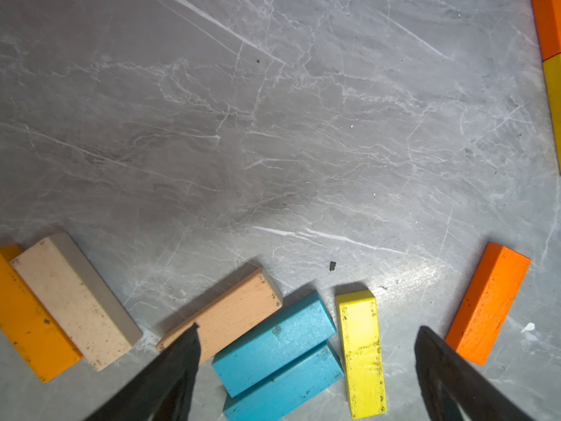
The fingertips would come level with the orange block at (502, 268) after a forward move of 3.2 inches.
The axial distance from the jaws to the pale tan block at (61, 276) is 2.2 inches.
Projected onto the approach axis, the distance from the fingertips to the yellow block at (357, 307) comes to 2.5 inches.
In this image, the orange block at (502, 268) sits on the gripper's right.
